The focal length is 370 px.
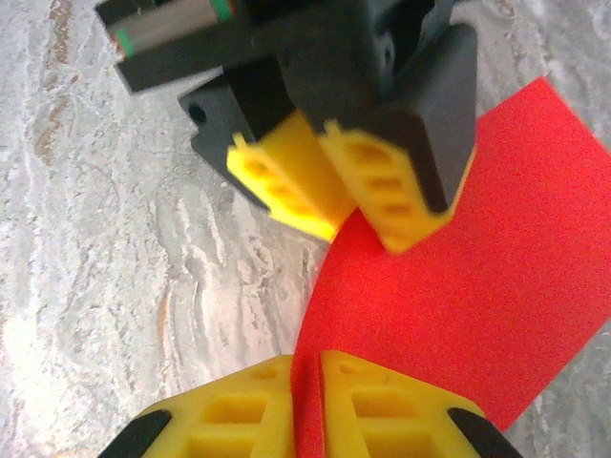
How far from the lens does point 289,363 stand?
83 mm

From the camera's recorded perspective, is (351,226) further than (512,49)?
No

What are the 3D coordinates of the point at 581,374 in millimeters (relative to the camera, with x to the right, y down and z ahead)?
(109, 57, 146)

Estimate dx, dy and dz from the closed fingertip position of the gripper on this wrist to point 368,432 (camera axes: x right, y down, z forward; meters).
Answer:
(0.009, -0.004, -0.036)

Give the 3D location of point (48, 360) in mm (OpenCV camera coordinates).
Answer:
(-90, 46, 129)

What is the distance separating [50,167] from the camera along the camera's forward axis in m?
0.15

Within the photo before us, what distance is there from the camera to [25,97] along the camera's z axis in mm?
165

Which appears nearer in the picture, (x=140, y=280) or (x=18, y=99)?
(x=140, y=280)

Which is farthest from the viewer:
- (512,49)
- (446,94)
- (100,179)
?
(512,49)

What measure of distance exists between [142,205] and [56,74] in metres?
0.08

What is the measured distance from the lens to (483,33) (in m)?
0.21

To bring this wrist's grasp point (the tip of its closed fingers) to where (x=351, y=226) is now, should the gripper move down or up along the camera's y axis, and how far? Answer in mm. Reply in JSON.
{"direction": "up", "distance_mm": 36}

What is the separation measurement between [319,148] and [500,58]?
0.15 metres

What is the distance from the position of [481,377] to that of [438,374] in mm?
17

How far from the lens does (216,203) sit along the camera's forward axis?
0.16 metres

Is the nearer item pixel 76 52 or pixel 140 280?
pixel 140 280

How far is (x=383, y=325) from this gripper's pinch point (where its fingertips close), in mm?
55

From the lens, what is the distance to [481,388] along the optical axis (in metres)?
0.14

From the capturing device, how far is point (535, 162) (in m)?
0.17

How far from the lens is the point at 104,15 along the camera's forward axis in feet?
0.31

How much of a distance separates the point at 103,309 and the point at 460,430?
0.13 metres

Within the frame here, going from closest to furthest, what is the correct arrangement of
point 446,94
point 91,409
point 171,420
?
1. point 171,420
2. point 446,94
3. point 91,409

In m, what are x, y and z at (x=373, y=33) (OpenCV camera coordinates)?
(0.011, -0.034, 0.063)

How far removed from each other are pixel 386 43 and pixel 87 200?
135 millimetres

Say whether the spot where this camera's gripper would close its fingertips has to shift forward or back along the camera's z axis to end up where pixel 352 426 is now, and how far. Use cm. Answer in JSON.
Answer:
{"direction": "back", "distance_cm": 3.4}

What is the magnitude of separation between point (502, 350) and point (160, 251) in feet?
0.46

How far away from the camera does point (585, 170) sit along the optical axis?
0.18 meters
